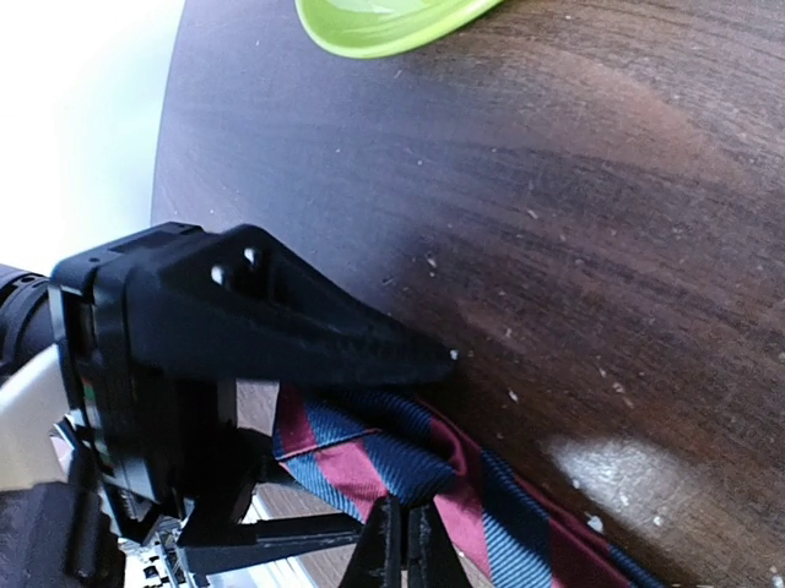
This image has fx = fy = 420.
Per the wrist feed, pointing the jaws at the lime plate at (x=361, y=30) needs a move up.
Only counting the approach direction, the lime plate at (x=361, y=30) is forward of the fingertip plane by 2.9 inches.
